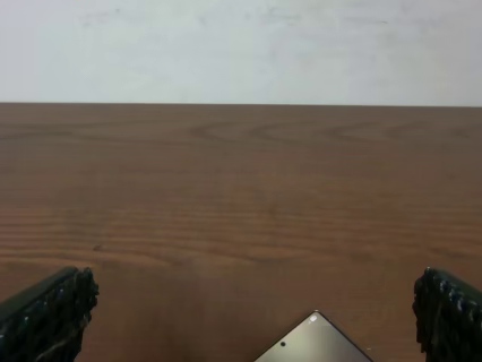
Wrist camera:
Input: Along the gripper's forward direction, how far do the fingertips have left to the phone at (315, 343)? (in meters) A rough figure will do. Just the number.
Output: 0.10
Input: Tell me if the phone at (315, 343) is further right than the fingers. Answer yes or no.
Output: yes
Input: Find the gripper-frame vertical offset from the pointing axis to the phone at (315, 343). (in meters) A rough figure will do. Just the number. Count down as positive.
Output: 0.15
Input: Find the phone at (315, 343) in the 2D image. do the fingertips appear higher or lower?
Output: higher
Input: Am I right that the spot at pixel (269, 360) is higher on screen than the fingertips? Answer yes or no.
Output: no
